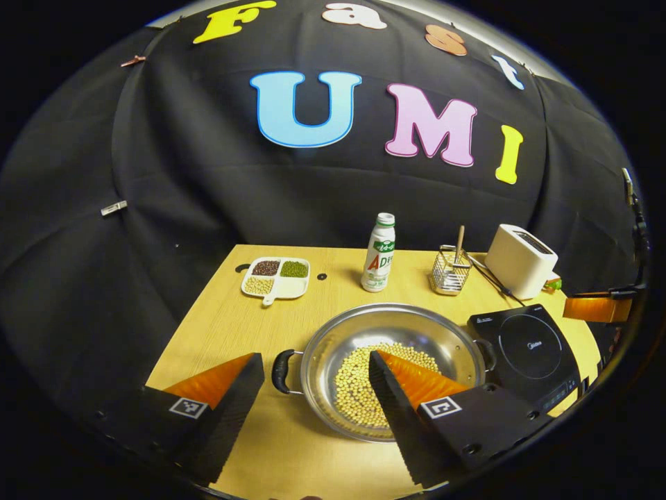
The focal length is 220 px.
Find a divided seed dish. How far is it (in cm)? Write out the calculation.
Pixel: (276, 276)
Edge pixels: (241, 281), (308, 281)
Size in the image = 308 - 241 = 67 px
Physical size: about 16.1 cm
Depth = focal length * physical size / size in the image = 220 * 16.1 / 67 = 52.9 cm
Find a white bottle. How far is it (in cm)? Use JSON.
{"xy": [379, 253], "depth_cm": 45.6}
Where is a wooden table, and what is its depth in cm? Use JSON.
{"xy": [233, 305], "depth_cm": 45.4}
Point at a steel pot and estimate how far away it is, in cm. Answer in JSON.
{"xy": [389, 328], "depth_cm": 35.8}
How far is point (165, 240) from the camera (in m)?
0.680
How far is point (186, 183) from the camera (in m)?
0.614
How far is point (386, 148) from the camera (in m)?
0.620
